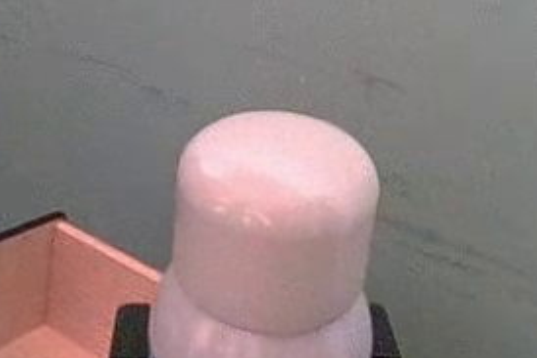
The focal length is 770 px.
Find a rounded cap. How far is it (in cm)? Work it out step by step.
Pixel: (279, 190)
Edge pixels: (255, 331), (288, 115)
Apparent size = sqrt((288 - 255)^2 + (331 - 115)^2) = 219 px
Physical size: about 3.6 cm
Depth = focal length * physical size / apparent size = 770 * 3.6 / 219 = 12.7 cm
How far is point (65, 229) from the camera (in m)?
0.34
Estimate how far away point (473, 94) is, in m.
0.31
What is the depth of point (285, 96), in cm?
36.3
